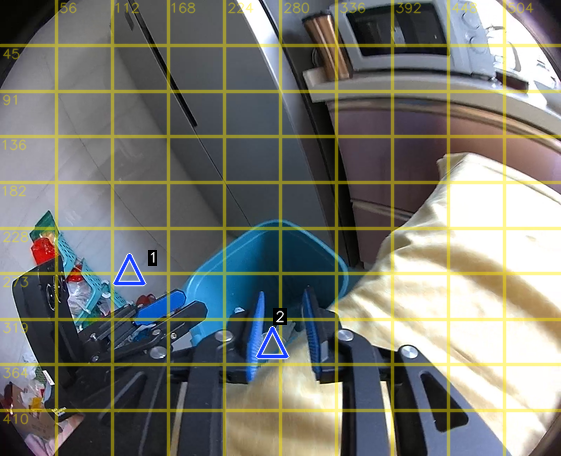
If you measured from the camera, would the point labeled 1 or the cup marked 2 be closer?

cup marked 2

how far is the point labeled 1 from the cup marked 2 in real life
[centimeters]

121.7

